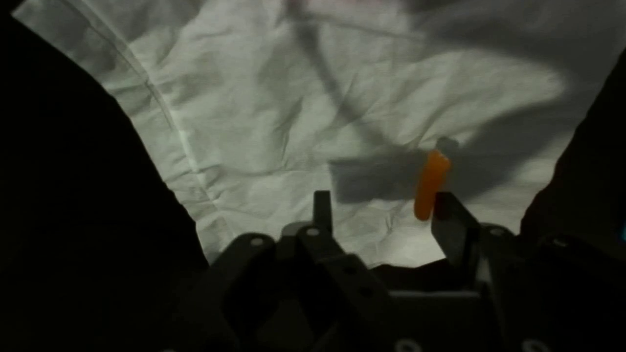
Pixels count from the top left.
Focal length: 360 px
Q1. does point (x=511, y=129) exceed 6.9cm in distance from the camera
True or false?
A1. true

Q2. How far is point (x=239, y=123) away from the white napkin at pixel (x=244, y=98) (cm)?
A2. 1.4cm

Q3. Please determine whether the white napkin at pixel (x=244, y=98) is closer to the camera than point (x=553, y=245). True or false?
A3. false

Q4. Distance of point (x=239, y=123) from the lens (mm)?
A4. 161mm

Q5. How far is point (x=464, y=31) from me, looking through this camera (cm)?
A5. 13.1cm

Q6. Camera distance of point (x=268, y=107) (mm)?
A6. 155mm

